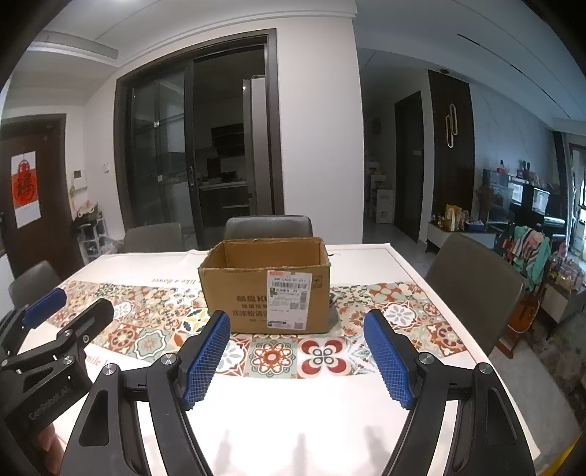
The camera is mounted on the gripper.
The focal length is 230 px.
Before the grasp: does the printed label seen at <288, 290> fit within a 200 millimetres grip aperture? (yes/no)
Yes.
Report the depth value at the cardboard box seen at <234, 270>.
~367 millimetres.
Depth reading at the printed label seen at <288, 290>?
~379 millimetres.
